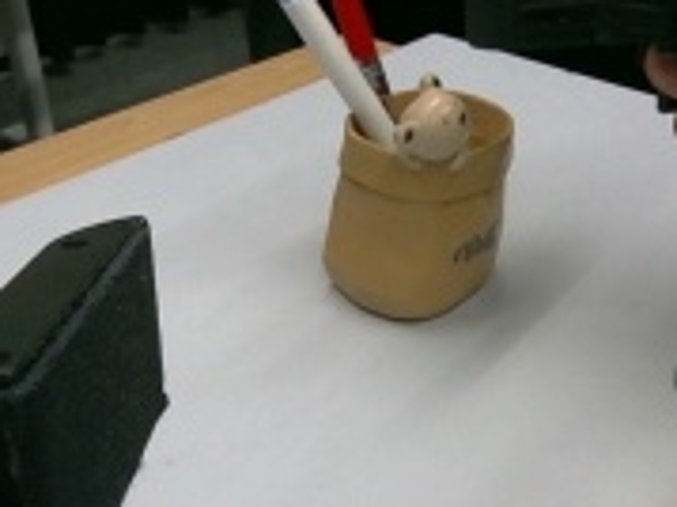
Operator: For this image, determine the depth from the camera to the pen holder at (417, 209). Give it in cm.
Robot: 33.6
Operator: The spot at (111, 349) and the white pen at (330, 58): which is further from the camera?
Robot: white pen at (330, 58)
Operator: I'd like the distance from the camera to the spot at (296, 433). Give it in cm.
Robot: 30.7
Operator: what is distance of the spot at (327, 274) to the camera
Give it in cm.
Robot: 39.8
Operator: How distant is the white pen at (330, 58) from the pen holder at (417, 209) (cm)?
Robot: 7.4
